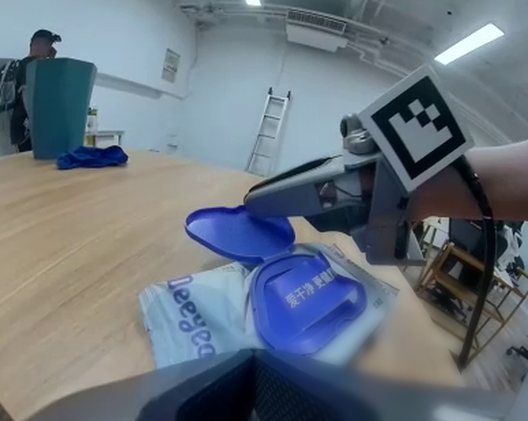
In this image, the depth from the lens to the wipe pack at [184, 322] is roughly 0.4 feet.
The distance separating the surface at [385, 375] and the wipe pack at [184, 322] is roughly 0.5 feet.
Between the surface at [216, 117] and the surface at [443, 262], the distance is 14.0 feet.
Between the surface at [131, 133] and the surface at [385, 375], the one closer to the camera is the surface at [385, 375].
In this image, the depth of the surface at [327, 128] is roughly 12.2 feet.
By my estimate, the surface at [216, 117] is 13.0 feet from the camera.
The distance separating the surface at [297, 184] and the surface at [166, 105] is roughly 14.3 feet.
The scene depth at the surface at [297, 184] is 0.6 feet.
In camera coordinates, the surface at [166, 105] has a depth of 11.7 feet.
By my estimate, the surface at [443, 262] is 5.5 feet from the camera.
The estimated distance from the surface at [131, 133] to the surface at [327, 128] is 11.1 feet.
